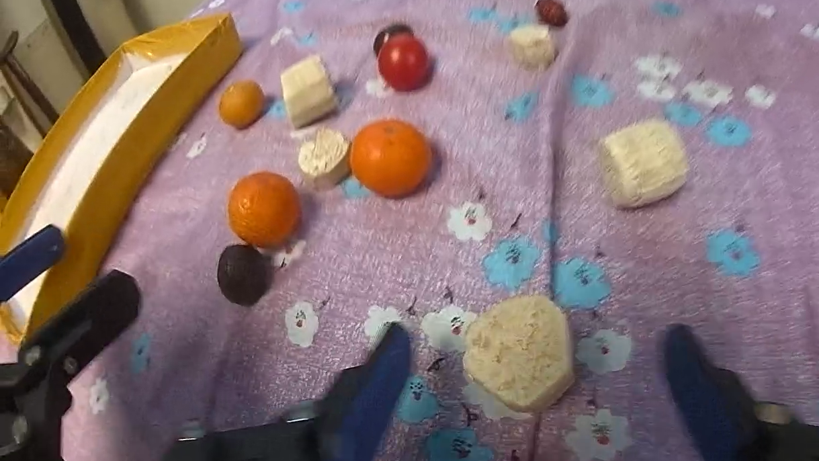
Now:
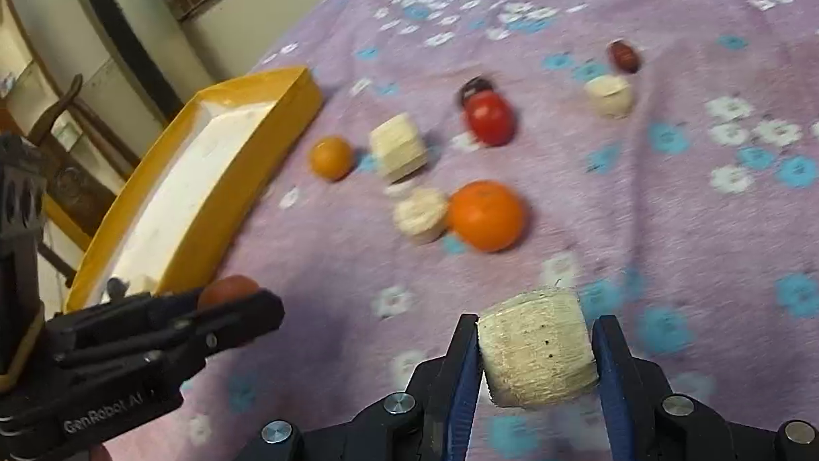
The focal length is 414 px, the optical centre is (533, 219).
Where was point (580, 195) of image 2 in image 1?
[494, 141]
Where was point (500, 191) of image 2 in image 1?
[405, 132]
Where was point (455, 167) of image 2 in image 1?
[365, 111]
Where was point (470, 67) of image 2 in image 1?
[392, 17]
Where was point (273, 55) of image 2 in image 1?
[200, 10]
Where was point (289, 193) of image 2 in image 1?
[197, 142]
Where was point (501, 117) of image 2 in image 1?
[416, 62]
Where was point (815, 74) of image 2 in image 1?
[751, 45]
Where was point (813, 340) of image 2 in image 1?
[747, 300]
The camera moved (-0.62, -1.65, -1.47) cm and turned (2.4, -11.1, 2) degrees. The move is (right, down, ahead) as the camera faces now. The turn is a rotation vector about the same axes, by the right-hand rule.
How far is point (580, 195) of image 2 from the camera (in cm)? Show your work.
Same point in image 1: (494, 141)
Lens distortion: small
With the camera's turn undone = (494, 141) rotated by (-2.4, 11.1, -2) degrees = (572, 159)
Shift in y = 159 − 195 = -36 px
Pixels from centre = 159 − 219 = -60 px
Depth = (focal length × move down − pixels from centre × move ahead) ÷ shift = (414 × (-1.65) − (-60) × (-1.47)) ÷ (-36) = (-683.1 − 88.2) ÷ (-36) = -771.3 ÷ (-36) = 21.4 cm
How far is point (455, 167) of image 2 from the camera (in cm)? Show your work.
Same point in image 1: (365, 111)
Lens distortion: too large to triangulate
Estimated depth ≈ 23.9 cm
